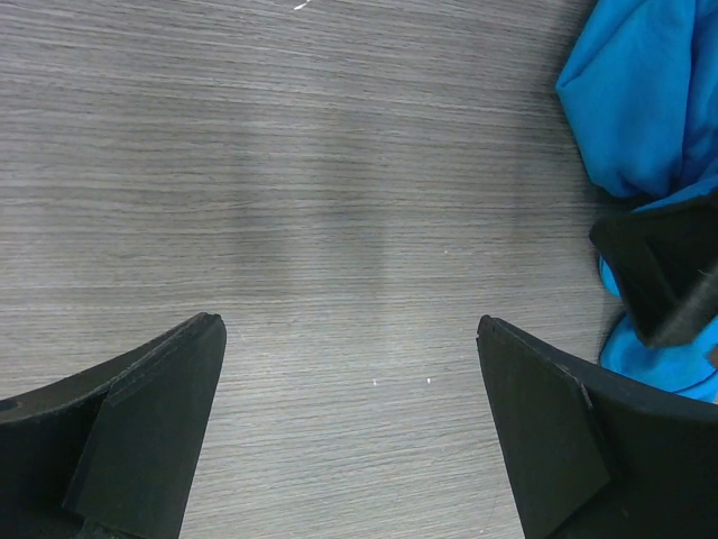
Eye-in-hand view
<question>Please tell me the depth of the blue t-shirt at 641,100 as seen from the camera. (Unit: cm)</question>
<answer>It's about 23.5 cm away.</answer>
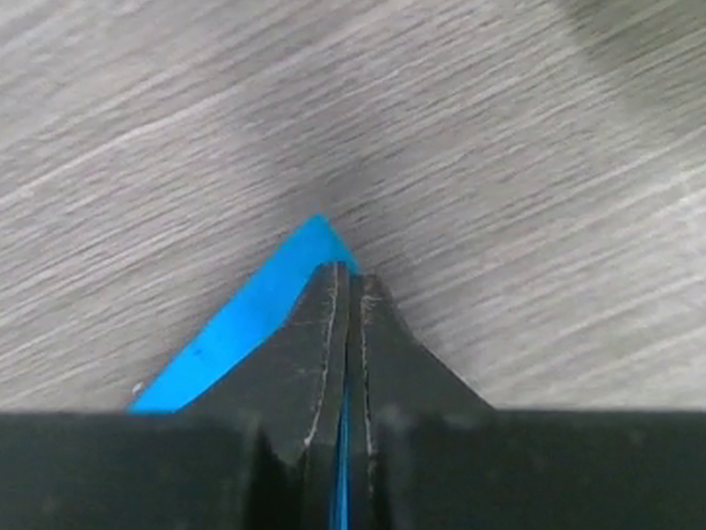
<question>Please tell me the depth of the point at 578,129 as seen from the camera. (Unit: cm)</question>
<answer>It's about 18.6 cm away.</answer>
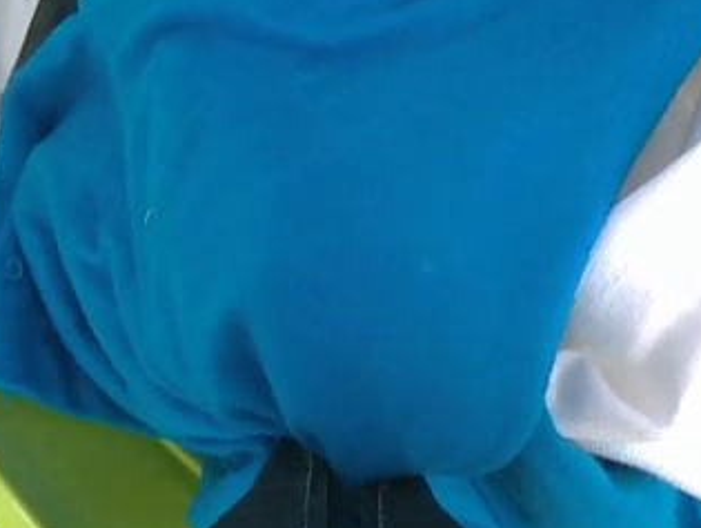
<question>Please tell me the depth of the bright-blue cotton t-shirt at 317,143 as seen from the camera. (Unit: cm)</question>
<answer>It's about 12.8 cm away.</answer>
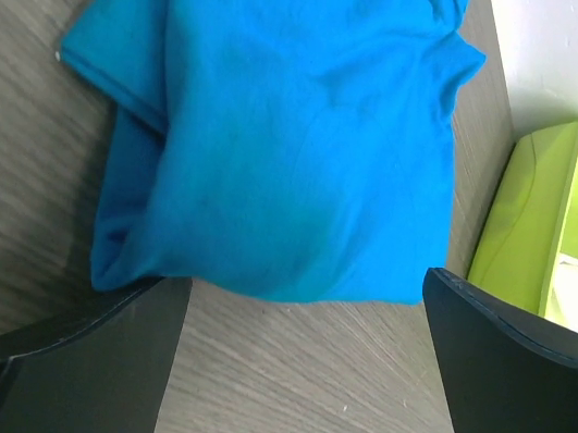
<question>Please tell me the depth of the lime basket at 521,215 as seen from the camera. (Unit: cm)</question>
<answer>It's about 41.8 cm away.</answer>
